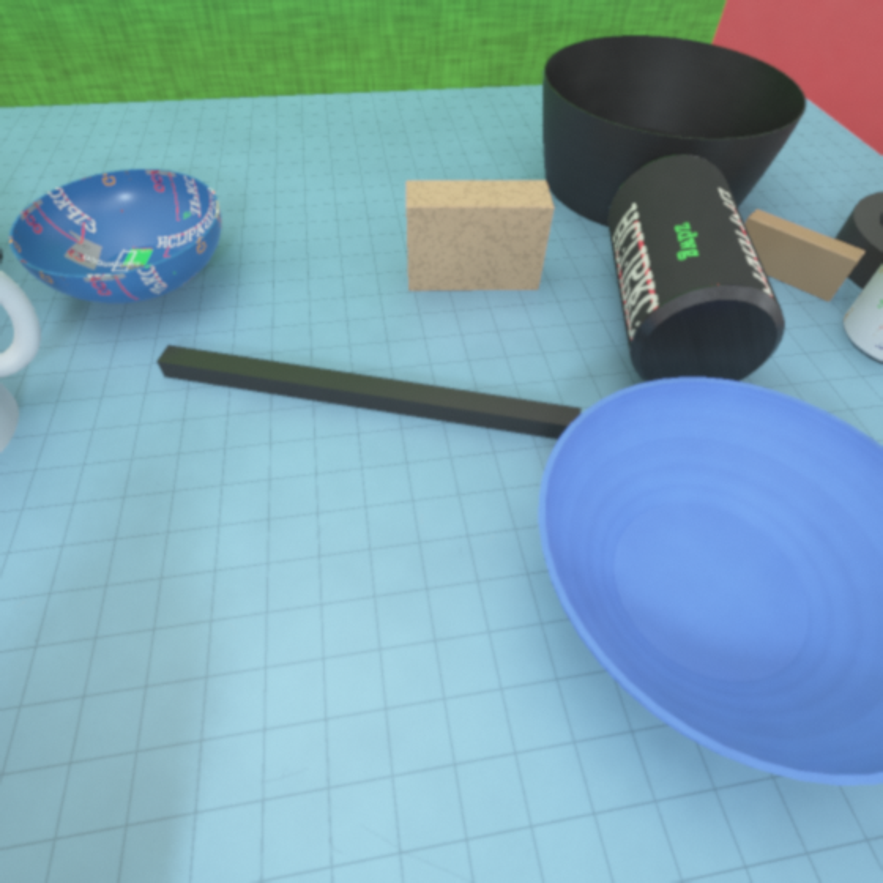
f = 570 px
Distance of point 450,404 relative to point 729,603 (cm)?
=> 14.1
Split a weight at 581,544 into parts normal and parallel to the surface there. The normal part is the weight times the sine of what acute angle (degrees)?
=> 47
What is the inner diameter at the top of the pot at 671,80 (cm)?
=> 16.2
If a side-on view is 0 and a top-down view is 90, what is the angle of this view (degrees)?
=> 52
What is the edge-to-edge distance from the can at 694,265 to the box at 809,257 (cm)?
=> 2.0
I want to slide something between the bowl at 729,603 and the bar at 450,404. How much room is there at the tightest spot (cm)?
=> 2.3
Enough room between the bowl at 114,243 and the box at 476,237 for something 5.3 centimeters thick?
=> yep
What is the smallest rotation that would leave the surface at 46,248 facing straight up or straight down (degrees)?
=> 55
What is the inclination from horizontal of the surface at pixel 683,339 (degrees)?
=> 90
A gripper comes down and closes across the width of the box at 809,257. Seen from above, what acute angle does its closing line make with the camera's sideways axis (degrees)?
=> 50
